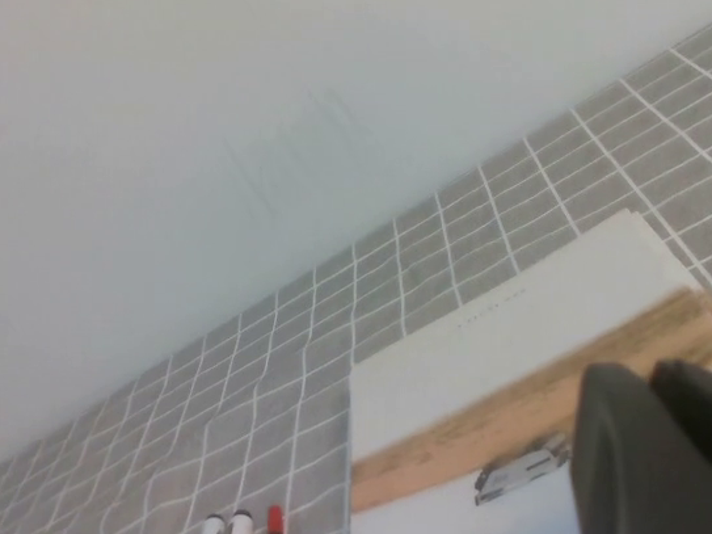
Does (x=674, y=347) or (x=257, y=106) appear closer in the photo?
(x=674, y=347)

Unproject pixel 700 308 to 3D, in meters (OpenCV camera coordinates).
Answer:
(0.166, 0.020, 0.390)

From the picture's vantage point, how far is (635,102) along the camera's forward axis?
0.662m

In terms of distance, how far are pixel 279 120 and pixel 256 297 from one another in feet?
0.642

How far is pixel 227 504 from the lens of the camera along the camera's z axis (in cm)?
55.0

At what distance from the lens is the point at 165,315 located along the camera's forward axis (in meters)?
0.831

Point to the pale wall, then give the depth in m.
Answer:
(186, 152), 0.736 m

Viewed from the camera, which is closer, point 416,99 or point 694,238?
point 694,238

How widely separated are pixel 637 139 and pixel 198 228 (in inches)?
16.07

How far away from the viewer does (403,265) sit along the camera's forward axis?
68.2 centimetres

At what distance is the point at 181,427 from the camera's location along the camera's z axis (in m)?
0.699

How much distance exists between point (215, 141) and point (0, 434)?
1.503 feet

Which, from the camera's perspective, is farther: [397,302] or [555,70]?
[555,70]

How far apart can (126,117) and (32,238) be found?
0.169m

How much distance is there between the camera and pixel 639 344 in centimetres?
39.9

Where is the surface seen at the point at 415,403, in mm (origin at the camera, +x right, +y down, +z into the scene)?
(36, 82, 477)

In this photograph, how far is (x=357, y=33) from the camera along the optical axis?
686 millimetres

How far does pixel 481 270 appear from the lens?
59.3cm
